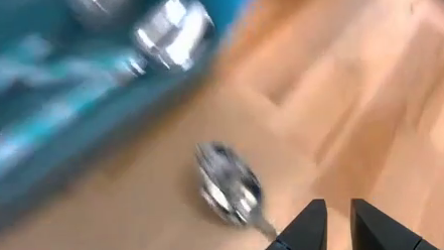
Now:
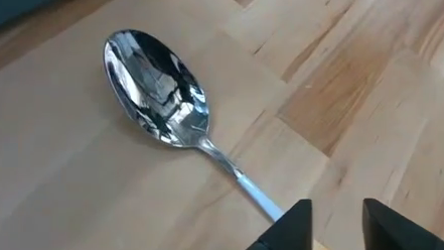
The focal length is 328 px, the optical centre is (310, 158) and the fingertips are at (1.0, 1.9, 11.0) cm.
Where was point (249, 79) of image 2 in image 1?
[288, 165]
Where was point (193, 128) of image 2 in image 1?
[252, 210]
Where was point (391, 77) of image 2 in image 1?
[398, 150]
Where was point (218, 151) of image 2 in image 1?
[269, 224]
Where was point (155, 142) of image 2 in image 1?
[224, 223]
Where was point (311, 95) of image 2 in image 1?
[337, 173]
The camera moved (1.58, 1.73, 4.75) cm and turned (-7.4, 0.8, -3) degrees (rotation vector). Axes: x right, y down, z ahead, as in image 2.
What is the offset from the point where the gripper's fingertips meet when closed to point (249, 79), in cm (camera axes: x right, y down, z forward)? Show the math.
Match in image 1: (288, 165)
Lens distortion: small
Without the rotation = (288, 165) rotated by (7.4, -0.8, 3) degrees = (284, 121)
Disparity in y = 121 − 79 = 42 px
Pixels from centre = 121 − 158 = -37 px
Depth = (focal length × move down − pixels from centre × move ahead) / disparity = (328 × 1.73 − (-37) × 4.75) / 42 = (567.44 − (-175.75)) / 42 = 743.19 / 42 = 17.7 cm
Right of the camera = (x − centre x) × depth / focal length = (249 − 310) × 17.7 / 328 = -3.3 cm
Down from the camera = (y − centre y) × depth / focal length = (79 − 158) × 17.7 / 328 = -4.3 cm
Offset = (right, down, depth) − fingertips = (-3.3, -4.3, 17.7) − (1.0, 1.9, 11.0) = (-4.3, -6.2, 6.7) cm
Between the fingers? no
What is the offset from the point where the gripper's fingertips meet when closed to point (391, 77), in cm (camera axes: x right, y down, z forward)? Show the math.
Match in image 1: (398, 150)
Lens distortion: small
Without the rotation = (398, 150) rotated by (7.4, -0.8, 3) degrees = (395, 112)
Disparity in y = 112 − 77 = 35 px
Pixels from centre = 112 − 158 = -46 px
Depth = (focal length × move down − pixels from centre × move ahead) / disparity = (328 × 1.73 − (-46) × 4.75) / 35 = (567.44 − (-218.5)) / 35 = 785.94 / 35 = 22.5 cm
Right of the camera = (x − centre x) × depth / focal length = (391 − 310) × 22.5 / 328 = 5.6 cm
Down from the camera = (y − centre y) × depth / focal length = (77 − 158) × 22.5 / 328 = -5.6 cm
Offset = (right, down, depth) − fingertips = (5.6, -5.6, 22.5) − (1.0, 1.9, 11.0) = (4.6, -7.5, 11.5) cm
Between the fingers? no
